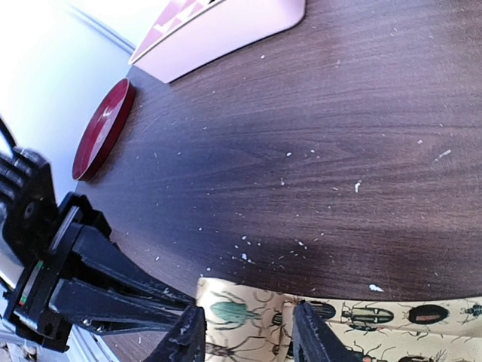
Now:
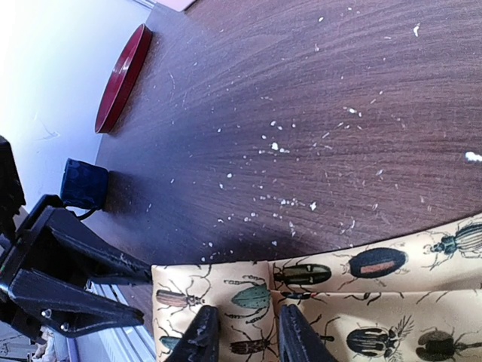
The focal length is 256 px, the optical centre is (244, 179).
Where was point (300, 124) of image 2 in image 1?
[263, 244]
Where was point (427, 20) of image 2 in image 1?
[367, 179]
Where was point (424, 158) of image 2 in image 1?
[342, 285]
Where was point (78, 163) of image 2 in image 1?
hidden
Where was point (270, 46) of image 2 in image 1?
[246, 166]
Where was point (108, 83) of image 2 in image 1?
[87, 128]
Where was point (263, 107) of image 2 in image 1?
[236, 222]
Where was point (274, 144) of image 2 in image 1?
[244, 254]
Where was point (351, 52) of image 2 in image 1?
[306, 195]
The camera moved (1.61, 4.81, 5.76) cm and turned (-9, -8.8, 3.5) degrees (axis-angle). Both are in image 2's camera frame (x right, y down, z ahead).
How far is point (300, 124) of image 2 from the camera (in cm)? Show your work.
Same point in image 1: (263, 244)
Lens distortion: small
Corrected for the turn = (263, 244) rotated by (9, 8.8, -3.5) degrees = (305, 201)
Parallax in y = 201 - 124 = 77 px
Pixels from centre = 201 - 179 = 22 px
Depth = (focal length * move down - pixels from centre * move ahead) / parallax = (256 * 4.81 - 22 * 5.76) / 77 = (1231.36 - 126.72) / 77 = 1104.64 / 77 = 14.3 cm
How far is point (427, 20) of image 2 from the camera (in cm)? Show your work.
Same point in image 1: (367, 179)
Lens distortion: too large to triangulate
Depth by eye ≈ 8.6 cm
